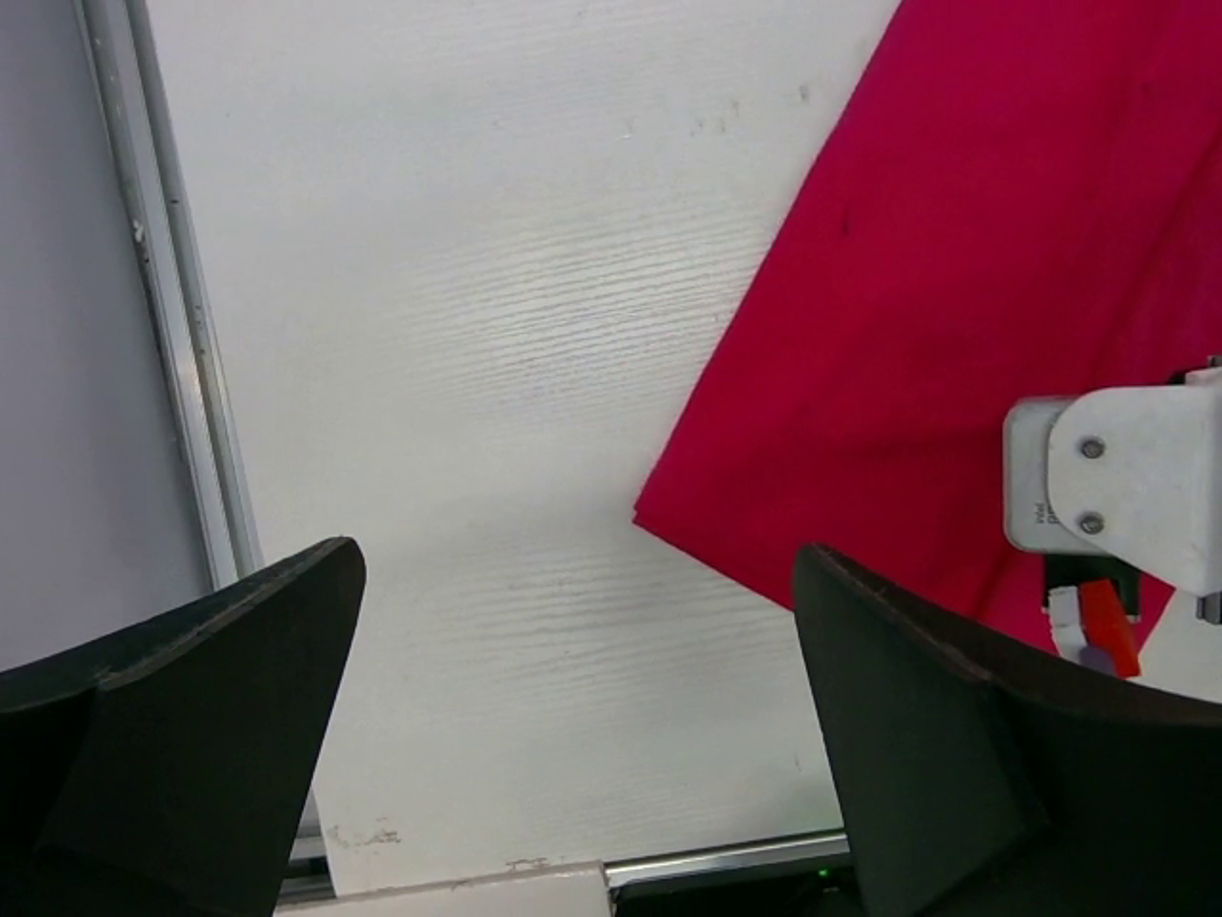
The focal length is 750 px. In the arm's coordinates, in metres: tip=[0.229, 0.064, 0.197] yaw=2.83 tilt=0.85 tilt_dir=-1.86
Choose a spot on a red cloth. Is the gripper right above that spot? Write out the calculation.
Red cloth: at (999, 237)
Going straight down, the gripper lands at: (603, 493)
Error right in the image ≈ 0.167 m
Error up in the image ≈ 0.108 m
Image right, in the arm's axes = (cos(yaw), sin(yaw)) = (cos(2.83), sin(2.83)) = (-0.952, 0.307)
Image up, in the arm's axes = (-sin(yaw), cos(yaw)) = (-0.307, -0.952)
Move = error right · image right + error up · image up = 0.167 · (-0.952, 0.307) + 0.108 · (-0.307, -0.952) = (-0.192, -0.052) m
Goal = tip + move = (0.229, 0.064) + (-0.192, -0.052) = (0.037, 0.012) m
Length of the move = √((-0.192)² + (-0.052)²) = 0.199 m
Lined up (within 0.02 m)? 0.199 ≥ 0.02, so no
